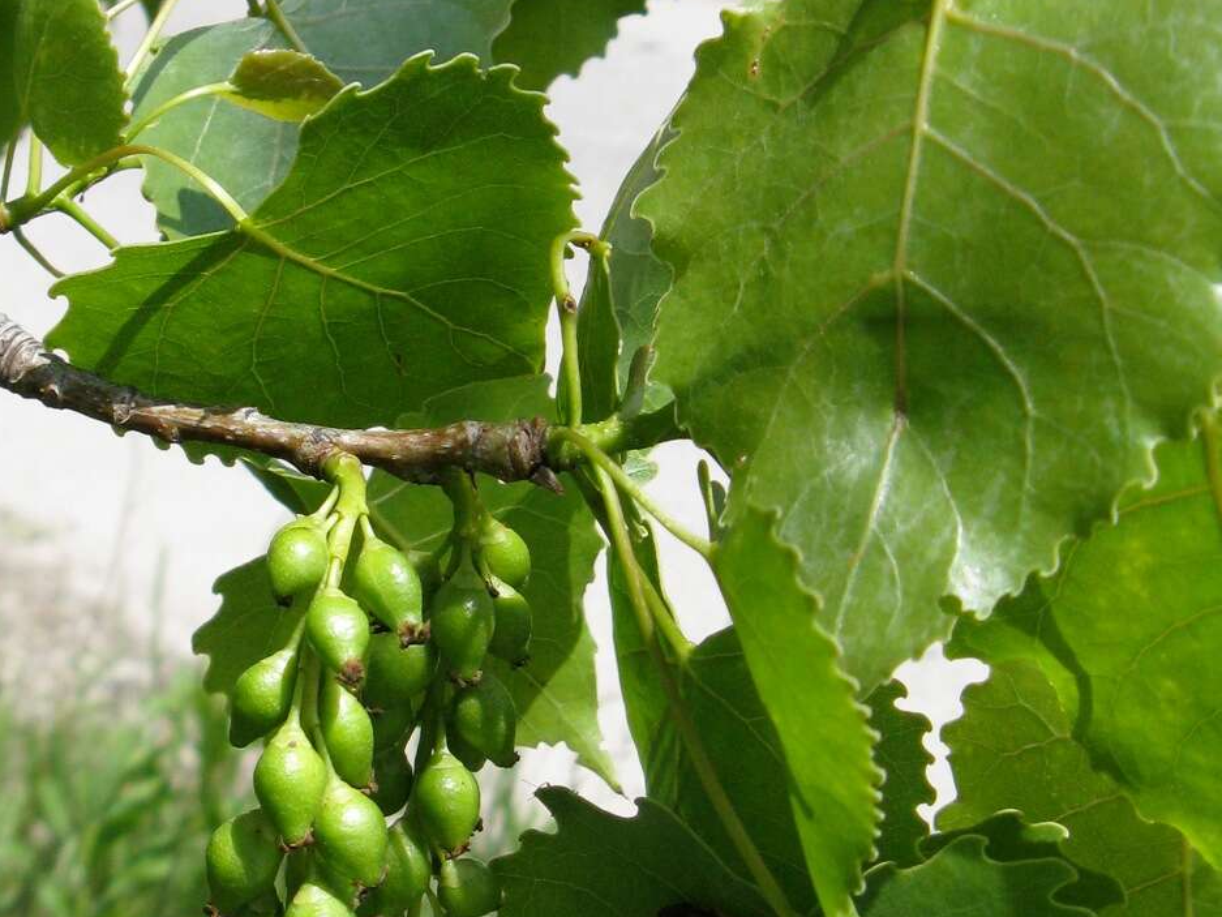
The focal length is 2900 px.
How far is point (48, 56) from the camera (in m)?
0.282
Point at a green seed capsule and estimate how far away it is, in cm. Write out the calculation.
Location: (291, 783)
Endpoints: (287, 720), (294, 845)
Apparent span = √((294 − 287)² + (845 − 720)²) = 125 px
True span ≈ 1.1 cm
Distance = focal length × true span ÷ apparent span = 2900 × 1.1 ÷ 125 = 25.5 cm
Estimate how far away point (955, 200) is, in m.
0.237
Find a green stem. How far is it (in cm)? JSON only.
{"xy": [687, 724], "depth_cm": 26.2}
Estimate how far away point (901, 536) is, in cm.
23.7
